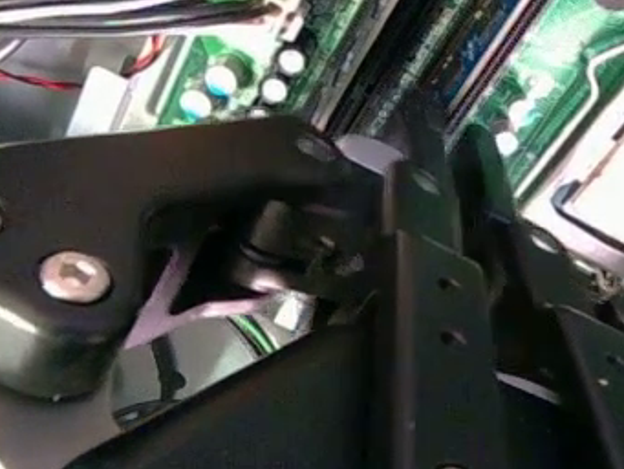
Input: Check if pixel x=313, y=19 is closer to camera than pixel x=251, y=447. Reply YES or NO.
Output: NO
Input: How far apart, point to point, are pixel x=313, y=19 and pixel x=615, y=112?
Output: approx. 7.7 cm
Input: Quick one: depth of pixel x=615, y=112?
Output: approx. 17.0 cm
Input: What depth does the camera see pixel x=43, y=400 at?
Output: approx. 7.6 cm
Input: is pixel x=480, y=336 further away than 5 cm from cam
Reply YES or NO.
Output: YES
